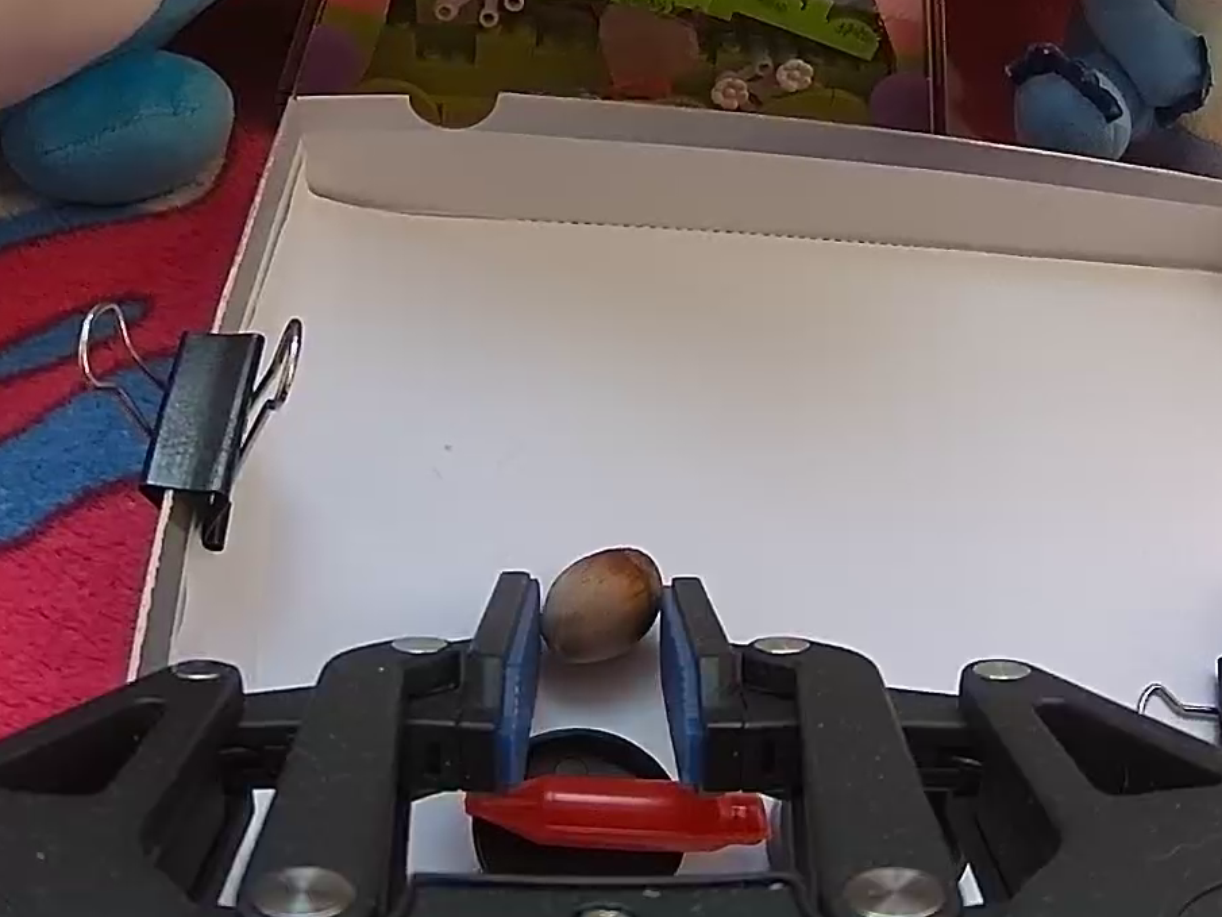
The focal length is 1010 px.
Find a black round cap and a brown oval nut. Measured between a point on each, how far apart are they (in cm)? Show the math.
Black round cap: at (571, 758), depth ≈ 15.4 cm
Brown oval nut: at (601, 625), depth ≈ 16.2 cm
Gap across the image ≈ 2.1 cm
Depth gap = 16.2 - 15.4 = 0.8 cm
Total distance = √(gap across the image² + depth gap²) = √(2.1² + 0.8²) = 2.2 cm
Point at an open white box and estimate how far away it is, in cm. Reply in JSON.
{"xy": [882, 265], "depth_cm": 25.3}
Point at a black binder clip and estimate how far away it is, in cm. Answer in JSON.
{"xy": [200, 440], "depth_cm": 15.4}
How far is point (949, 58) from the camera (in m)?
0.28
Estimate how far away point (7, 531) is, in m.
0.17
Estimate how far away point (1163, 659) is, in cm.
18.7
